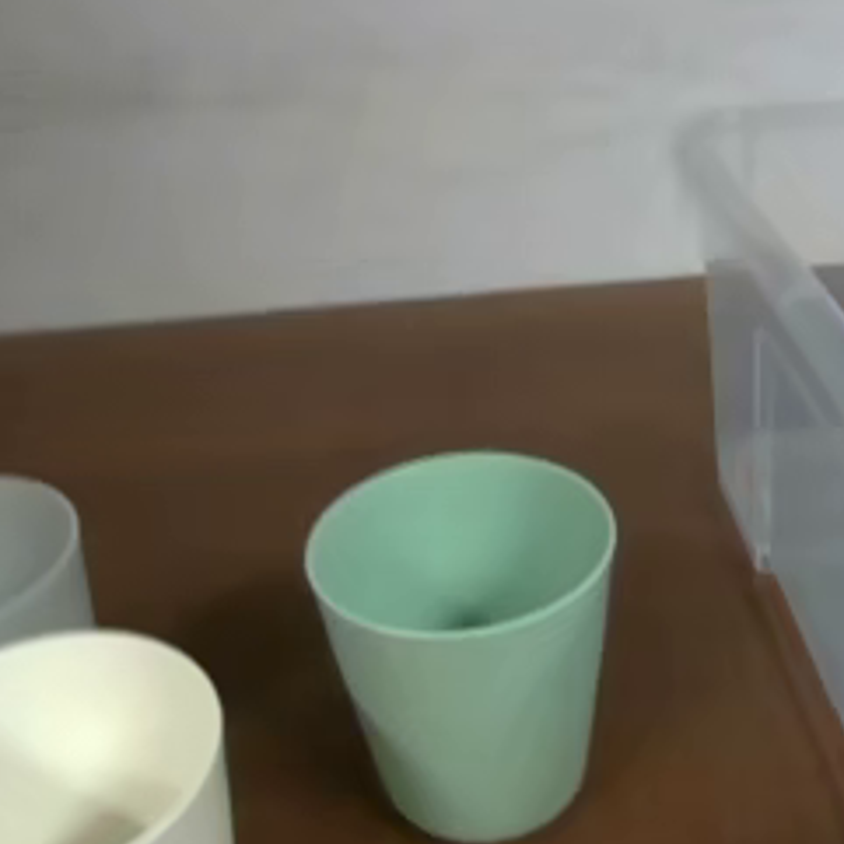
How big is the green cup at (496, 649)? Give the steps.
Real size ~ 10.0 cm
Edge pixels: (431, 459), (553, 813)
Apparent size = sqrt((553 - 431)**2 + (813 - 459)**2) = 374 px
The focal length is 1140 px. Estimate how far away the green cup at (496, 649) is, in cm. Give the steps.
Distance = focal length * real size / apparent size = 1140 * 10.0 / 374 = 30.5 cm
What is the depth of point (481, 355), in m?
0.566
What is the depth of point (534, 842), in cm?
30.8
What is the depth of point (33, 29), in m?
0.561
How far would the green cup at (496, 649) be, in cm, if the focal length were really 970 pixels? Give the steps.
Distance = focal length * real size / apparent size = 970 * 10.0 / 374 = 25.9 cm
